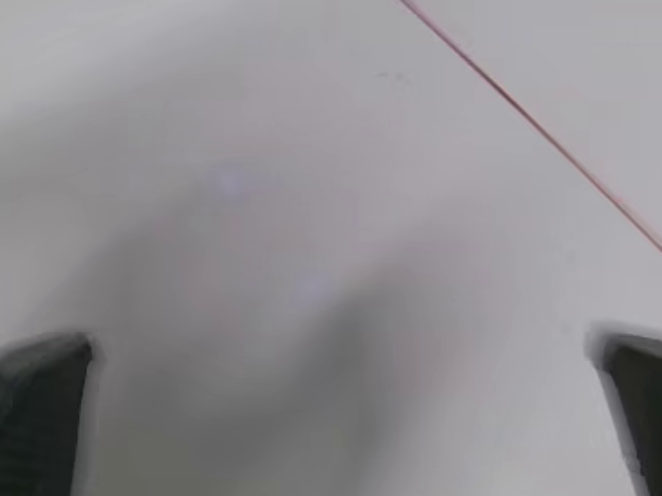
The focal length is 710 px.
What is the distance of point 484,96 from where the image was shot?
0.908 ft

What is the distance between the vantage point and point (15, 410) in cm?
6.8

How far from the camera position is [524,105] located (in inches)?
10.70

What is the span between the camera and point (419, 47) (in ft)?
0.91

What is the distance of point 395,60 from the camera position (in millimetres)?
268

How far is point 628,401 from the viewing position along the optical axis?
97 millimetres

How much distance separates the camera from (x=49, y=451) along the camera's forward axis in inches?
2.99
